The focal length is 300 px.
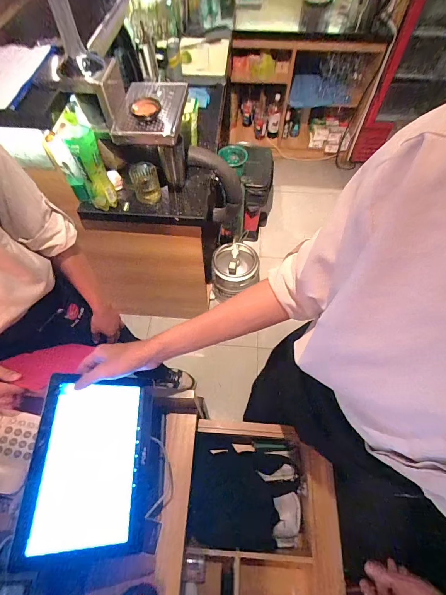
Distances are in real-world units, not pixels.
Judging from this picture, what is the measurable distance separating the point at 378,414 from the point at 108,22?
1.181 metres

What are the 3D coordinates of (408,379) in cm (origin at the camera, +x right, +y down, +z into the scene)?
(15.5, 6.9, 25.4)

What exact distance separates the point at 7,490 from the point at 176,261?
849 mm

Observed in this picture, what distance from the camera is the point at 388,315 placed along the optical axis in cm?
25.1

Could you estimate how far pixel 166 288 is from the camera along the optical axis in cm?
140.2

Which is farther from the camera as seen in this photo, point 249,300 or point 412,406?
point 249,300

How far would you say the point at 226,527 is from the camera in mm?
664

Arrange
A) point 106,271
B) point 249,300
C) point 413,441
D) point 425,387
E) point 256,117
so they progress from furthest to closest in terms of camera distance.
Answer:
1. point 256,117
2. point 106,271
3. point 249,300
4. point 413,441
5. point 425,387

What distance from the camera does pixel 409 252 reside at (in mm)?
224

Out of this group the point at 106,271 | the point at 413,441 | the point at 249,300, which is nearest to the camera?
the point at 413,441

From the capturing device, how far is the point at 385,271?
0.788 ft

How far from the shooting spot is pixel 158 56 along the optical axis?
1234 mm

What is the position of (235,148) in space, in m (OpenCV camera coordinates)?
(0.053, -0.605, 1.238)

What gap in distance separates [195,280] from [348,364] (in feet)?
3.486

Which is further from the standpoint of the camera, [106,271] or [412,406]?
[106,271]

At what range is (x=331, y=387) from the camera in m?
0.356

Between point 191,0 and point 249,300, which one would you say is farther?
point 191,0

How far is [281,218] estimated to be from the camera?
6.003 feet

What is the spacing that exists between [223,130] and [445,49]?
3.720 ft

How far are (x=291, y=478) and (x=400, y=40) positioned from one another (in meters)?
2.295

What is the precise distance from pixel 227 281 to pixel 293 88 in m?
1.228

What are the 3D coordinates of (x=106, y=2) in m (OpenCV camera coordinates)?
(-0.403, -1.021, 1.052)

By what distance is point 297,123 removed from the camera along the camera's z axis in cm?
195.5
